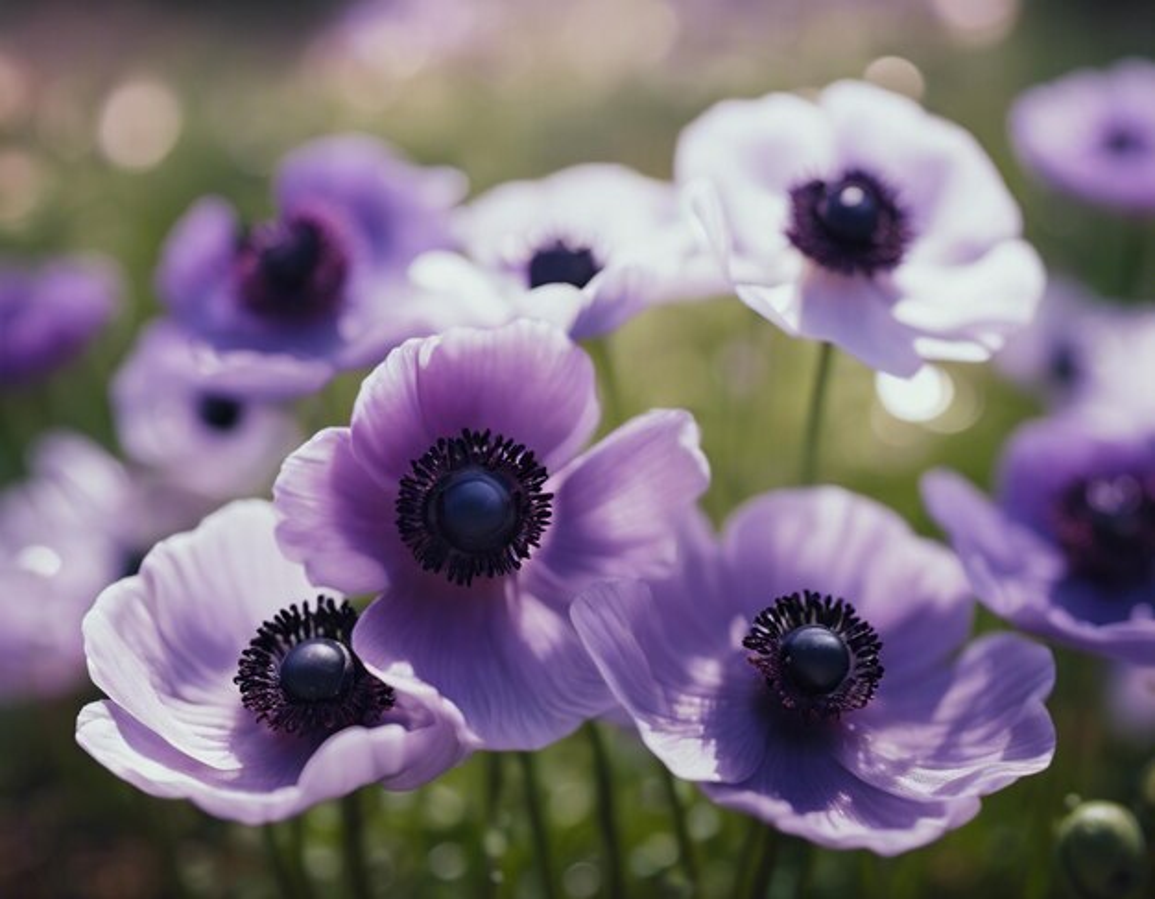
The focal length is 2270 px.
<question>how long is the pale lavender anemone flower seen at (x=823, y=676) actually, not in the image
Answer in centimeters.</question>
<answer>around 7.7 centimeters</answer>
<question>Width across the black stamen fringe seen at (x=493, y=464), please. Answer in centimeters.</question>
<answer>around 2.4 centimeters</answer>
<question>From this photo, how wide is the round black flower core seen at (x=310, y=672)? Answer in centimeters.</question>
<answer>around 2.2 centimeters</answer>
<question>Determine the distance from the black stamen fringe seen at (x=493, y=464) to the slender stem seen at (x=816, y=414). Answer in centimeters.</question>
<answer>around 7.6 centimeters</answer>
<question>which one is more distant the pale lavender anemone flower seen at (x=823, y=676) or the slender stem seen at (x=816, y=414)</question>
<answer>the slender stem</answer>
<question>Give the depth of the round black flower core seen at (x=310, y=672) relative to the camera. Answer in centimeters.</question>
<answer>around 33.4 centimeters</answer>
